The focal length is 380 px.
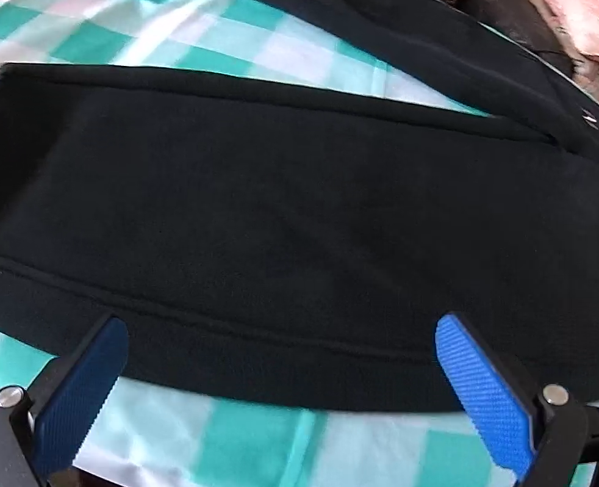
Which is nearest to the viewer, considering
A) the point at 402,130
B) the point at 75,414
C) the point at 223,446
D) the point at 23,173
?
the point at 75,414

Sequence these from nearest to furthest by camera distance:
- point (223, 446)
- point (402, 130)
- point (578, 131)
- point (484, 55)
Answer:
point (223, 446), point (402, 130), point (578, 131), point (484, 55)

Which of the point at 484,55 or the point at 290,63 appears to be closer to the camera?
the point at 290,63

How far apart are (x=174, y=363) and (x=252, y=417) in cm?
4.5

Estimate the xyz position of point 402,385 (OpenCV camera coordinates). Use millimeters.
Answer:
(55, 77, 188)

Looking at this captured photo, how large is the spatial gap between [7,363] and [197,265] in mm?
121

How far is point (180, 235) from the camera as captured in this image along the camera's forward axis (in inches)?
7.66

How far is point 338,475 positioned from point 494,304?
14.3 cm

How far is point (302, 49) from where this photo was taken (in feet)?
1.035

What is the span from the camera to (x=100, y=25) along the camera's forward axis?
275 millimetres

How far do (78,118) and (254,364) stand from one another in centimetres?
19.1

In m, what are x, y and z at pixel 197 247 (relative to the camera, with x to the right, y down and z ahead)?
(-0.053, 0.002, 0.194)

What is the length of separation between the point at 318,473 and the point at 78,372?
13.7 cm

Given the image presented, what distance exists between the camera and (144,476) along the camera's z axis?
0.151m

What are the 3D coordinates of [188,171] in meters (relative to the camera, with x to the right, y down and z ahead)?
(-0.066, -0.042, 0.214)

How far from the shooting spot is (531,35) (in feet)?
2.011

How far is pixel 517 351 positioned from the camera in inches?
8.36

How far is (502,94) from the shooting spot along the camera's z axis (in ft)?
1.060

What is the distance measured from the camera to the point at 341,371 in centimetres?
18.4

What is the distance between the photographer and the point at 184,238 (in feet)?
0.639

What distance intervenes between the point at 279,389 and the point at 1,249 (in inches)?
6.54

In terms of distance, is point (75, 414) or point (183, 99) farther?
point (183, 99)
